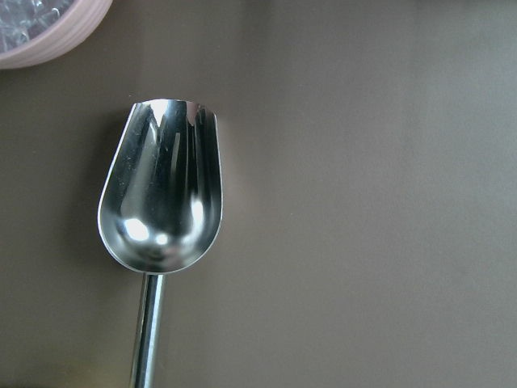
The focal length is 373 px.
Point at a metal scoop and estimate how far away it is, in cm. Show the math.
Location: (162, 194)
Edge pixels: (97, 224), (201, 257)
Size in the image = sqrt((201 - 97)^2 + (257 - 224)^2) = 109 px
Real size: about 8.6 cm
Depth = focal length * real size / size in the image = 373 * 8.6 / 109 = 29.4 cm
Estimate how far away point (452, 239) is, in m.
0.343
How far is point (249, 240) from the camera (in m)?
0.341
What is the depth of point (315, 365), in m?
0.347
